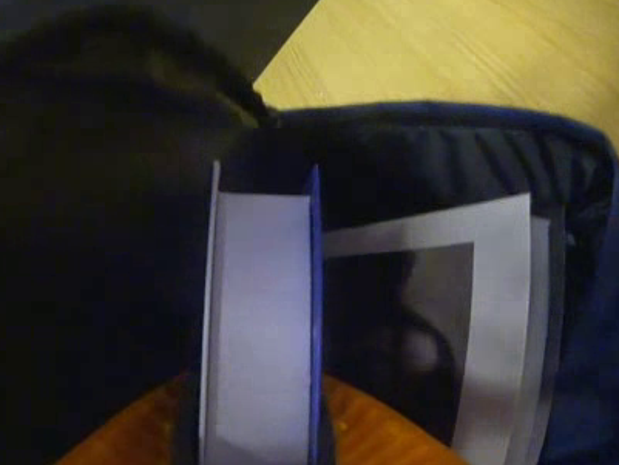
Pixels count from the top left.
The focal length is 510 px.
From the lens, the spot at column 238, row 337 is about 12.3 centimeters away.
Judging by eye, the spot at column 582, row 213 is 19.9 centimeters from the camera.
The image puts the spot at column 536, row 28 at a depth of 26.4 centimeters.
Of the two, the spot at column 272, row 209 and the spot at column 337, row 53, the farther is the spot at column 337, row 53.
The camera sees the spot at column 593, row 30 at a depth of 23.1 centimeters.
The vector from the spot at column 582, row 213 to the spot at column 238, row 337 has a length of 16.4 centimeters.
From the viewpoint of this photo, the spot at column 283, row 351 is 12.5 centimeters away.
